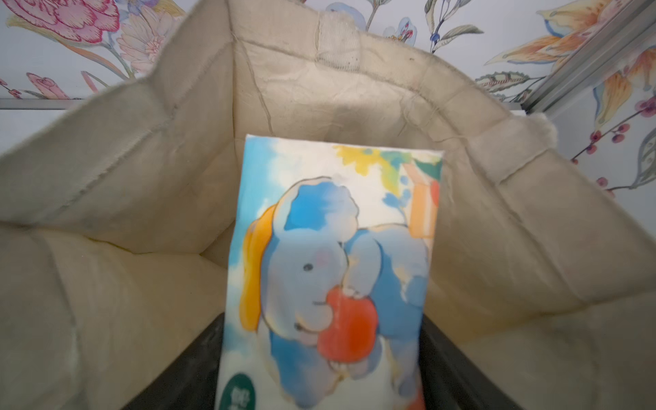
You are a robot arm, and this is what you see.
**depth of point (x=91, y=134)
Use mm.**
79 millimetres

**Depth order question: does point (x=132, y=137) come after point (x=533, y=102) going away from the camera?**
nope

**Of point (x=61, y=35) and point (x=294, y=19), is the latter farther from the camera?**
nope

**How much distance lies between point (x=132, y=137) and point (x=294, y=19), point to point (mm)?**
112 millimetres

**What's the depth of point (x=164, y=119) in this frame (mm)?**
106 millimetres

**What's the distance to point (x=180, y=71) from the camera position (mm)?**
103 millimetres

